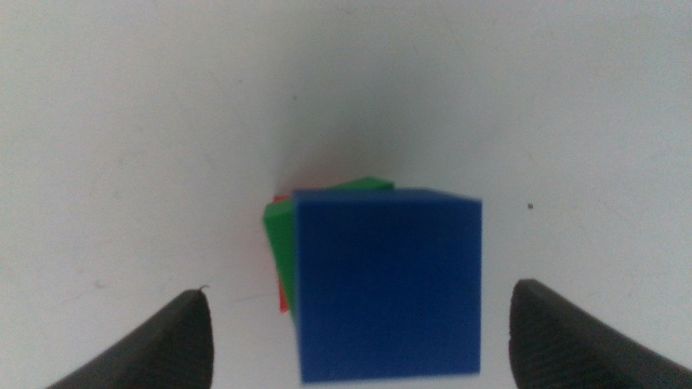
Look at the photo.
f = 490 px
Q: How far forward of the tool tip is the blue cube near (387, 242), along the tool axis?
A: 0.8 in
